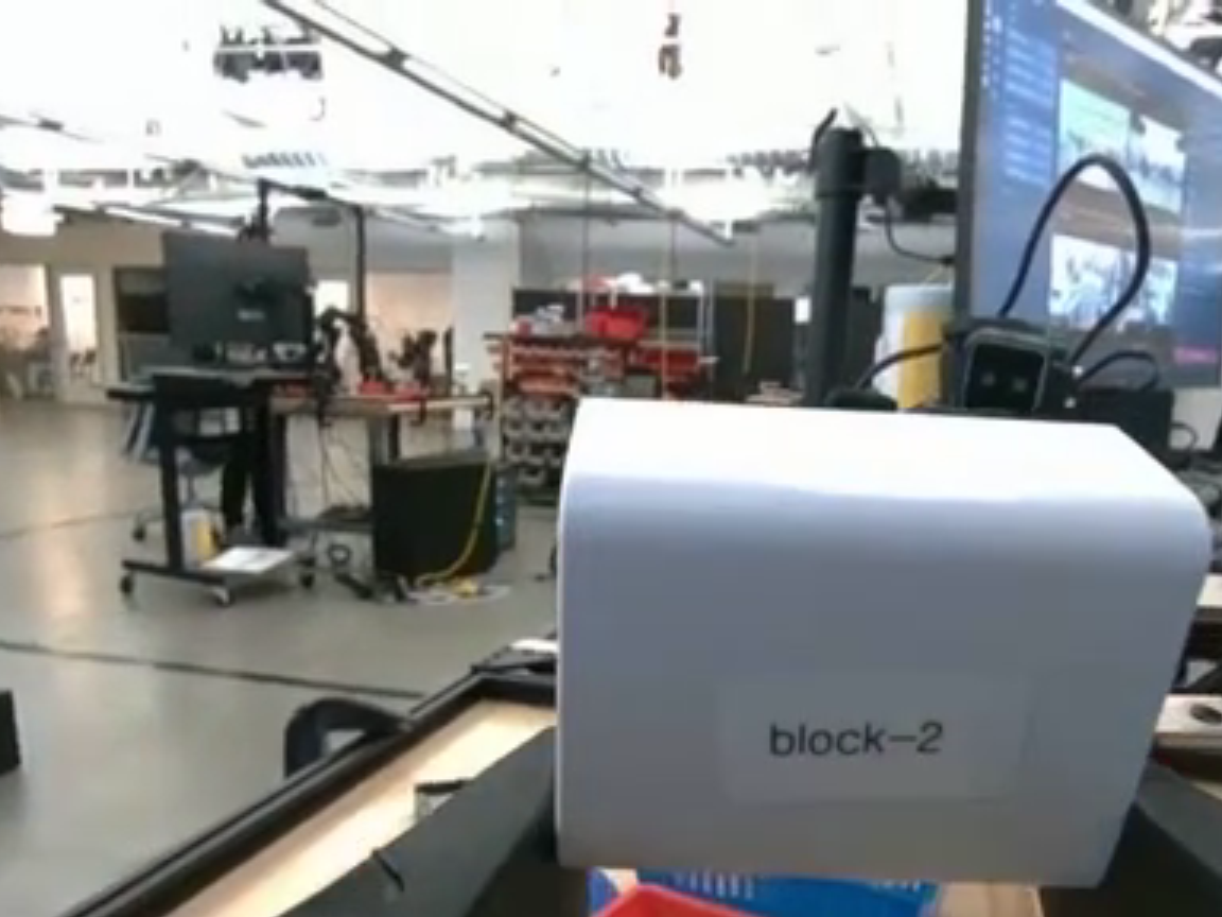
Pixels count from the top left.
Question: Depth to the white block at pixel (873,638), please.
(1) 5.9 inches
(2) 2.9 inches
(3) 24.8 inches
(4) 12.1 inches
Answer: 2

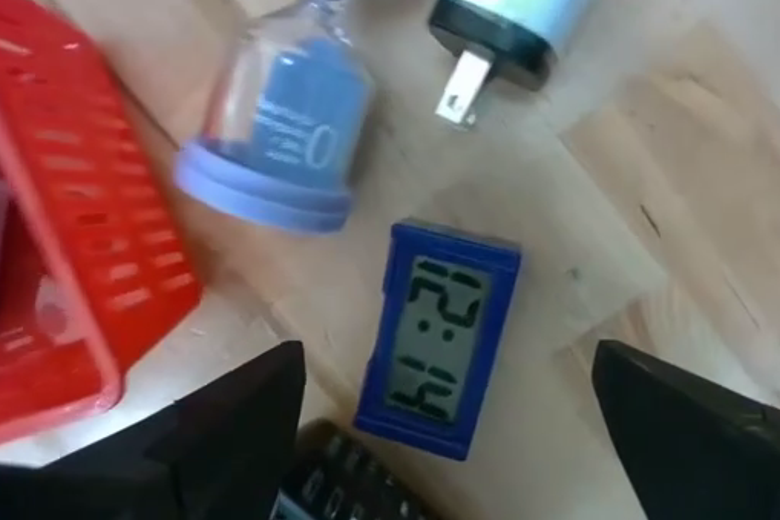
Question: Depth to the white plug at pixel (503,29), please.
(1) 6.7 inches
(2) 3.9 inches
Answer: 2

